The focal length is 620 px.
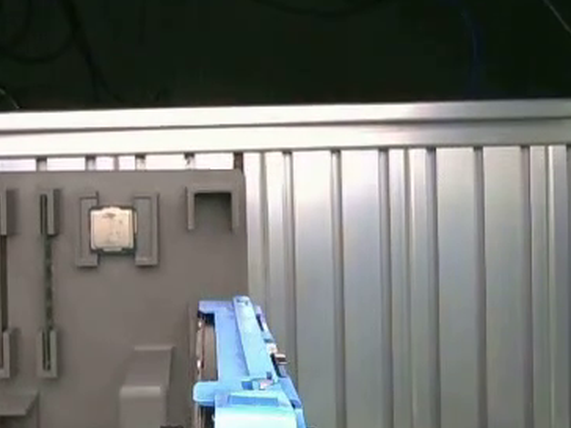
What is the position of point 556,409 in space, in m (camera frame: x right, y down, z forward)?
(0.227, 0.166, 0.551)

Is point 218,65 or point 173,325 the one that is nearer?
point 173,325

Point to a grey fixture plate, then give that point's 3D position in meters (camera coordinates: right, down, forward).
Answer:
[118, 333], at (-0.134, 0.096, 0.485)

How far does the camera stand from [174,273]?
490mm

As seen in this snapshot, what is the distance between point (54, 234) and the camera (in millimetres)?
462

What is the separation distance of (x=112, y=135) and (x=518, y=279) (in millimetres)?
358

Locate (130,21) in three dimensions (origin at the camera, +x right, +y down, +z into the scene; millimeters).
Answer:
(-329, -412, 1293)

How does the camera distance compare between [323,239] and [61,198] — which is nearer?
[61,198]

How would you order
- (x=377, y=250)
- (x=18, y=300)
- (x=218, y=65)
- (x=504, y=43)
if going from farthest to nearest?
(x=504, y=43)
(x=218, y=65)
(x=377, y=250)
(x=18, y=300)

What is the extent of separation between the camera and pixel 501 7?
1.43 meters

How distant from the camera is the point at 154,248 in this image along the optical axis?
0.48 metres

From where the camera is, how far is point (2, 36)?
125.6 cm

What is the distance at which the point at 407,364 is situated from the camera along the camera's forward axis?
0.53m

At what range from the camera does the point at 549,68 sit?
1445 millimetres

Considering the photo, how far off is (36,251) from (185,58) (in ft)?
3.01

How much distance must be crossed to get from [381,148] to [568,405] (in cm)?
27.0

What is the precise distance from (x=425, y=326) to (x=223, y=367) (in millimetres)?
387

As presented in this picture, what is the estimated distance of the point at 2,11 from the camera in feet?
4.12
